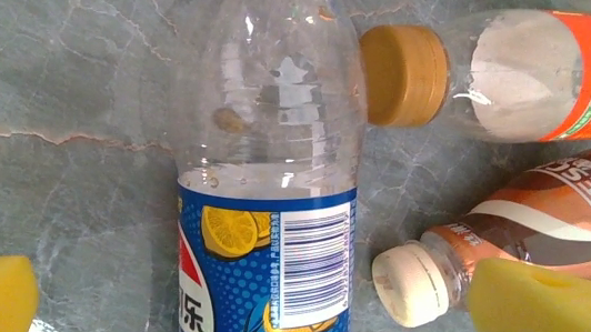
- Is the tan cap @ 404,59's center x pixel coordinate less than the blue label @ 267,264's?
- no
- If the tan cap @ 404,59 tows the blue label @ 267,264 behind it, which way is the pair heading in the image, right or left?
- right
